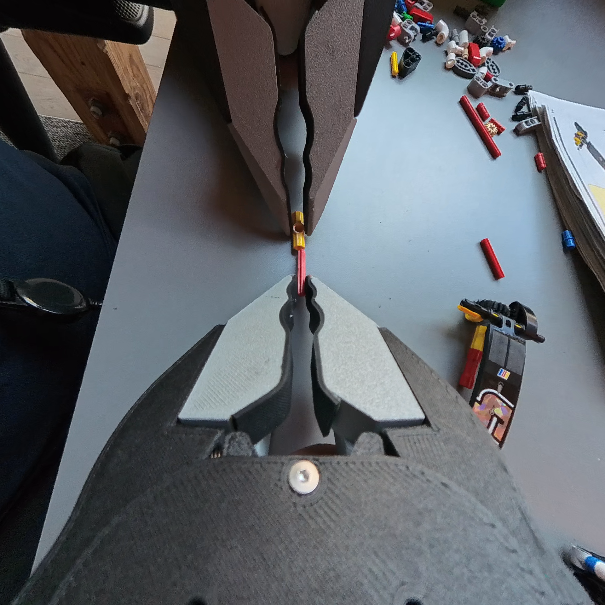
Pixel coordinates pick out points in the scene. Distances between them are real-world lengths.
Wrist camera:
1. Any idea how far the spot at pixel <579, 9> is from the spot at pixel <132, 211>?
0.54 m
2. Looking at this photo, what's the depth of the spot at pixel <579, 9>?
0.30 m
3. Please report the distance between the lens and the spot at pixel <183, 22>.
0.10 m
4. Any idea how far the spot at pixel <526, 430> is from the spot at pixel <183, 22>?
0.28 m
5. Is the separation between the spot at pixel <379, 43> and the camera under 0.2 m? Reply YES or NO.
YES
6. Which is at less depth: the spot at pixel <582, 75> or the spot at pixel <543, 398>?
the spot at pixel <543, 398>
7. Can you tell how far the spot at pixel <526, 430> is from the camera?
0.16 m
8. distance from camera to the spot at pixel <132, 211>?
0.15 m
